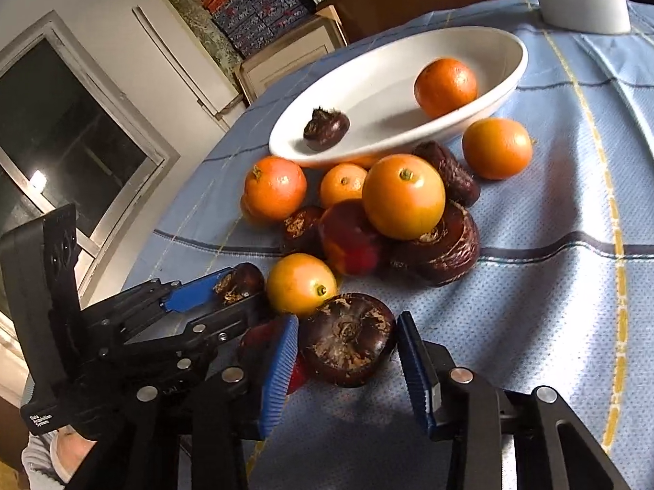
Seen from the camera, the brown fruit at (x=345, y=339) lies at a depth of 11.4cm.
Edge to edge, the brown fruit at (x=345, y=339) spans 4.3cm.
The estimated depth of the white plate from the camera is 30.4cm.
In this image, the depth of the blue checked cloth is roughly 8.8cm.
To grasp the big mandarin at (x=403, y=192), the gripper must open about 3.5cm.
